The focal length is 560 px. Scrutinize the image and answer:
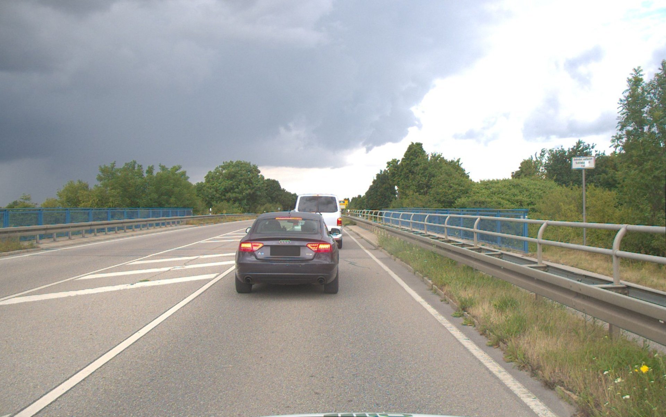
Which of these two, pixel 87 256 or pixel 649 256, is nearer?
pixel 649 256

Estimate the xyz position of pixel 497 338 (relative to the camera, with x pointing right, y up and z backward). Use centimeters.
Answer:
(180, -144, -635)

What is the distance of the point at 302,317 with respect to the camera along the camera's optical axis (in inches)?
307

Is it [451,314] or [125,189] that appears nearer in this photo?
[451,314]

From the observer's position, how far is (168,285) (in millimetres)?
10845

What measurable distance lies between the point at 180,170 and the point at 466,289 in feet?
149

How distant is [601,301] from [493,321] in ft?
3.82

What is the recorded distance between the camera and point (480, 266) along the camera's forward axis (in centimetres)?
956

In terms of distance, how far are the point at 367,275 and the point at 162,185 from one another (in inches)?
1467

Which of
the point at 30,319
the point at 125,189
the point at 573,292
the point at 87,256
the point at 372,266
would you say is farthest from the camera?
the point at 125,189

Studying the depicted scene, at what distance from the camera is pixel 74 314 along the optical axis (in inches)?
307

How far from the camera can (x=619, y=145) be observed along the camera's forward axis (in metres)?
14.9

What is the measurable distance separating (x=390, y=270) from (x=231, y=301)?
18.0 feet

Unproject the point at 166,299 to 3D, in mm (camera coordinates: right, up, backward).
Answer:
(-2798, -1465, -9130)

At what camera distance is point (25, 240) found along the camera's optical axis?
69.2ft

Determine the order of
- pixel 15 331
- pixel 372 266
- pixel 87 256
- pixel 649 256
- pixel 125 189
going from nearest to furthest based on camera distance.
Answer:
pixel 649 256, pixel 15 331, pixel 372 266, pixel 87 256, pixel 125 189

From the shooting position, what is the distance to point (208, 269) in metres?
13.7

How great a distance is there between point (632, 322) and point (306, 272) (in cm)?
514

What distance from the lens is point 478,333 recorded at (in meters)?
6.89

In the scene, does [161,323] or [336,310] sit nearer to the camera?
[161,323]

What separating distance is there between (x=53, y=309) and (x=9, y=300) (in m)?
1.18

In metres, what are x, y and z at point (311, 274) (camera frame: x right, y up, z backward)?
(-0.43, -1.07, -9.04)

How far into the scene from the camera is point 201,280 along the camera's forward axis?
1153cm
